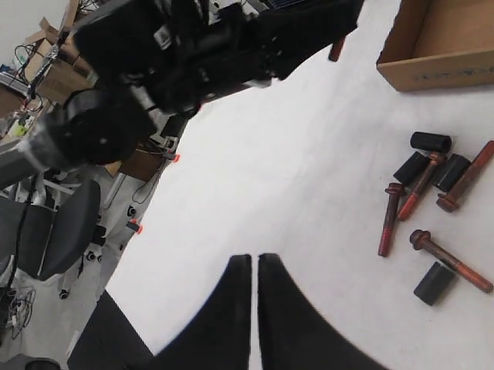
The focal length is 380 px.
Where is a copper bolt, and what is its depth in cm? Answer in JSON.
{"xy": [395, 189], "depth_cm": 38.0}
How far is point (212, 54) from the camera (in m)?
0.30
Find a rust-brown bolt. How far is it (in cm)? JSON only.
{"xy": [421, 240], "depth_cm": 33.9}
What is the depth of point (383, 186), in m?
0.40
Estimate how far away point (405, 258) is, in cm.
35.3
